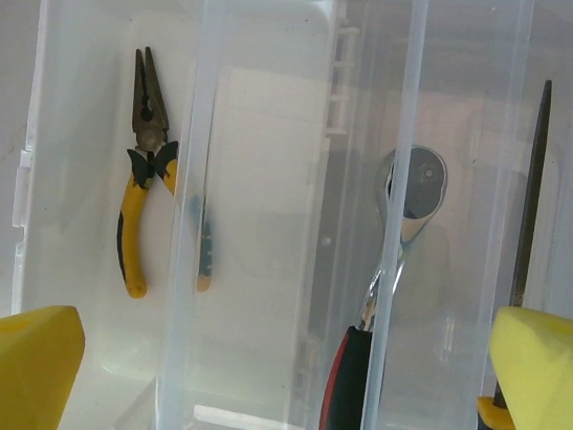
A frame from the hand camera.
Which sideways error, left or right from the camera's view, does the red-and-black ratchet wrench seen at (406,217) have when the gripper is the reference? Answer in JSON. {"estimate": "right"}
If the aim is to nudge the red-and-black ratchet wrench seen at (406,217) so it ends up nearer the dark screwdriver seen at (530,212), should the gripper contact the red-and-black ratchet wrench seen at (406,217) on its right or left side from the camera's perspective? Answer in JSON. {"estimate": "left"}
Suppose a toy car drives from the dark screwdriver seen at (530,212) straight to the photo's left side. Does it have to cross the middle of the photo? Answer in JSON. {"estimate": "yes"}
